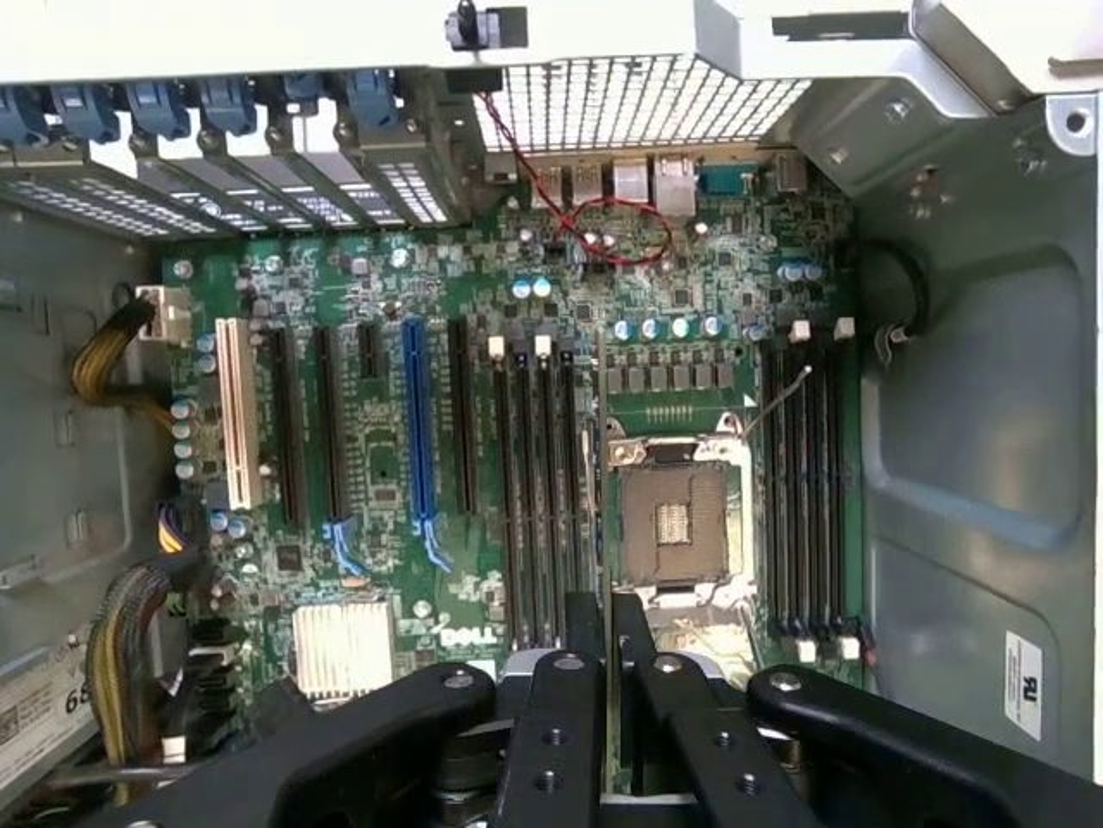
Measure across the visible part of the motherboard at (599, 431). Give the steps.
Actual span ≈ 31.5 cm
Edge pixels: (177, 450), (855, 420)
Span in pixels = √((855 - 177)² + (450 - 420)²) = 679 px
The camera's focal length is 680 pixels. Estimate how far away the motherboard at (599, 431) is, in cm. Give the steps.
Distance = focal length · actual span / span in pixels = 680 · 31.5 / 679 = 31.5 cm
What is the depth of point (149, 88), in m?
0.184
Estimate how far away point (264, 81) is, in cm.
19.6
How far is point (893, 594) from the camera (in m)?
0.299
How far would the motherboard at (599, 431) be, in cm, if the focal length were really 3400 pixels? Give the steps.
Distance = focal length · actual span / span in pixels = 3400 · 31.5 / 679 = 157.7 cm
